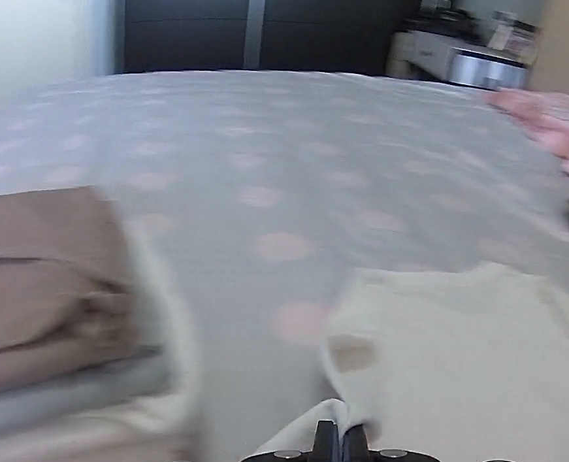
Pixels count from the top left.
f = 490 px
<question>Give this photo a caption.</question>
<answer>A robot gripper reaches a white garment during laundry folding.</answer>
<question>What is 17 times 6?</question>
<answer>102</answer>
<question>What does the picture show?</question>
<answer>A slightly blurry view across a polka-dot bedspread with a white garment laid out on the right, a stack of folded cloth on the left, and gripper tips at the bottom edge.</answer>
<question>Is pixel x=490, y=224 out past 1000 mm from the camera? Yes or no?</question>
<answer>No.</answer>
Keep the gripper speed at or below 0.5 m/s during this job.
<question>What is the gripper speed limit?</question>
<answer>0.5 m/s</answer>
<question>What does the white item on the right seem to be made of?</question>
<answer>It seems to be made of soft fabric.</answer>
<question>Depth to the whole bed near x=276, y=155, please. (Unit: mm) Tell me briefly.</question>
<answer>The z-distance from the camera to the whole bed near x=276, y=155 is 904 mm.</answer>
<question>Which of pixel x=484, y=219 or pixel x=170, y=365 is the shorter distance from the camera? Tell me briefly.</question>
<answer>Between pixel x=484, y=219 and pixel x=170, y=365, the one closer to the camera is pixel x=170, y=365.</answer>
